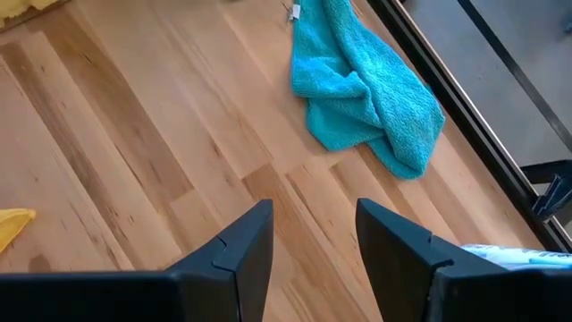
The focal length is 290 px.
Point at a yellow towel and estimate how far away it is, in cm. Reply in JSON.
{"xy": [14, 217], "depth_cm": 25.6}
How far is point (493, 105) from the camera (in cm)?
148.4
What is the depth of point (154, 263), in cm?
28.4
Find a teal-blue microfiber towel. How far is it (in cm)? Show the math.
Pixel: (374, 107)
Endpoints: (294, 26), (424, 172)
Span in the image = √((424 − 294)² + (172 − 26)²) = 195 px
Actual span ≈ 23.7 cm
Depth = focal length × actual span ÷ span in the image = 290 × 23.7 ÷ 195 = 35.2 cm
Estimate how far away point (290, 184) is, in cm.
32.6
